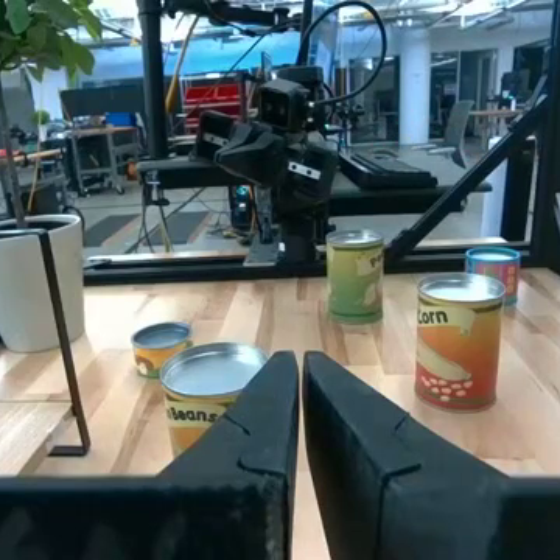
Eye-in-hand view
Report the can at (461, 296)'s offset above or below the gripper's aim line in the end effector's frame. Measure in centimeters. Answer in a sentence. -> In the gripper frame, the vertical correction needed to align with the can at (461, 296) is 8.7 cm down.
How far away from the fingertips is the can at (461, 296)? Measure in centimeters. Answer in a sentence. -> The distance separating the can at (461, 296) from the fingertips is 32.1 cm.
